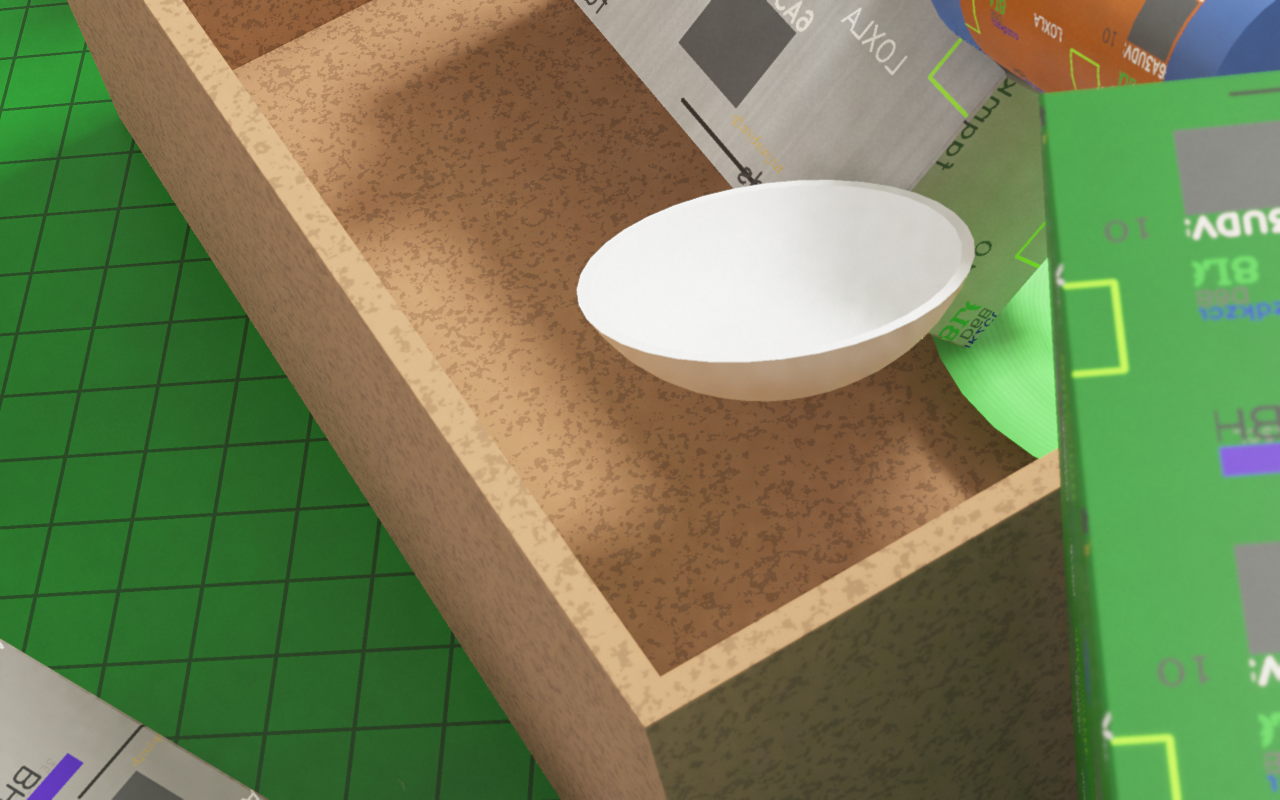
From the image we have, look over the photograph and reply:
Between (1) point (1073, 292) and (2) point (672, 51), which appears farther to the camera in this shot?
(2) point (672, 51)

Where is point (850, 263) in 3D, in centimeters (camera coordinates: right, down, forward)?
(5.2, -3.4, 64.7)

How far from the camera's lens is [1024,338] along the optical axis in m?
0.714

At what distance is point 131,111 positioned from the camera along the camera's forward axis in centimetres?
79.3

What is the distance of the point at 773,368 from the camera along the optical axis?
57.9cm

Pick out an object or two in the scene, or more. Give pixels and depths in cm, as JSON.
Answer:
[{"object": "bowl", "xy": [778, 286], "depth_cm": 65.0}]

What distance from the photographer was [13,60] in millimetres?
868

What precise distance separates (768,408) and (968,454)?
0.190 feet

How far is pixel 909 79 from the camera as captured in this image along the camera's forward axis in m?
0.650

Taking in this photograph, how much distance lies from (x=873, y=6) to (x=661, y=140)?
0.471 ft

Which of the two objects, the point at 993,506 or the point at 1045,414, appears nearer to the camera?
the point at 993,506

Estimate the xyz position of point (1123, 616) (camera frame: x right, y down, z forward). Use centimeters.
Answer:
(6.3, 2.8, 34.3)

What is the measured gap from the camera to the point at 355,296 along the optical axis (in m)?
0.547

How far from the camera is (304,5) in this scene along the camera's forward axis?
2.759ft

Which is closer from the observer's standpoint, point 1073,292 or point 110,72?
point 1073,292

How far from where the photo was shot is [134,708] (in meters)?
0.700

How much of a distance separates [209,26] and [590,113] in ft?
0.414

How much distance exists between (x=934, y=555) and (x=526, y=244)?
1.031 feet
